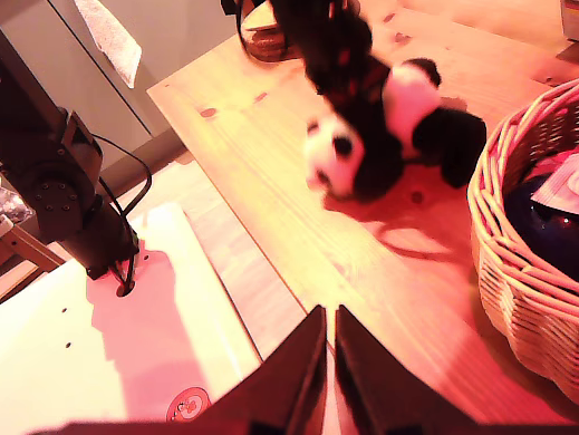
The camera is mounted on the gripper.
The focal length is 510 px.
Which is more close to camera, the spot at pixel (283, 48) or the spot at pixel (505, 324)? The spot at pixel (505, 324).
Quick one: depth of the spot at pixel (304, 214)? 50.9 cm.
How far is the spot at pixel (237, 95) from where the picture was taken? 75.5 cm.
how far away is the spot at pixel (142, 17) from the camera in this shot 168.1 cm.
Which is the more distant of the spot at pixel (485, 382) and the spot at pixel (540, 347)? The spot at pixel (485, 382).
